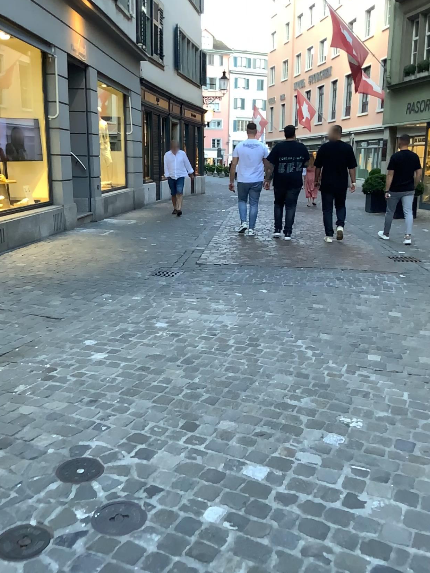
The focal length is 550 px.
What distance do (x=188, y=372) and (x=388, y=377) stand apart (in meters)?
1.16

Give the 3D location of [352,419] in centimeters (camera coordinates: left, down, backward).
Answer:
(-66, 64, -267)

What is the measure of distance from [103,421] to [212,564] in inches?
41.4

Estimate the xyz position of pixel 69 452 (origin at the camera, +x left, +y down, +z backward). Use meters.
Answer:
(0.60, 0.69, -2.32)

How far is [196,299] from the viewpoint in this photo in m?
4.74

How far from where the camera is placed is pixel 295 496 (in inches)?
80.4

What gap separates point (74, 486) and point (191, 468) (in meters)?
0.45

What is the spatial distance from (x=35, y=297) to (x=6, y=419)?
240cm

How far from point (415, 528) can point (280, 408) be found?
97 cm

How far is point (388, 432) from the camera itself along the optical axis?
255 cm

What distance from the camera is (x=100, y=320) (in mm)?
4198

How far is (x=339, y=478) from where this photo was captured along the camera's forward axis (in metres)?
2.17

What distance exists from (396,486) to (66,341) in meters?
2.37

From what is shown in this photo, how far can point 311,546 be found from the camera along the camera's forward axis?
1791 millimetres

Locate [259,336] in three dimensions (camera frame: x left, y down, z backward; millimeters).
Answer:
(-307, 346, -3858)

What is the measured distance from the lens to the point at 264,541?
181 centimetres

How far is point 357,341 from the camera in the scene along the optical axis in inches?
150

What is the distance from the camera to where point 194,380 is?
10.2 feet
